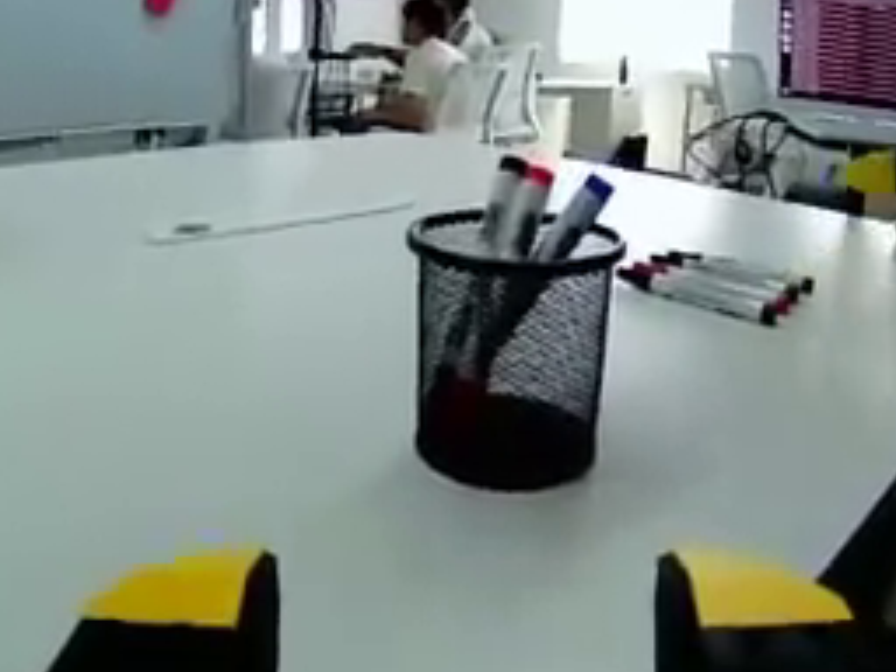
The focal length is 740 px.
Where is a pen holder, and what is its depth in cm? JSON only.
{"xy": [512, 334], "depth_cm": 27.9}
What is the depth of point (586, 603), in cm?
22.6
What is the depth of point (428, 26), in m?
3.567
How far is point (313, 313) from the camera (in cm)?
48.9
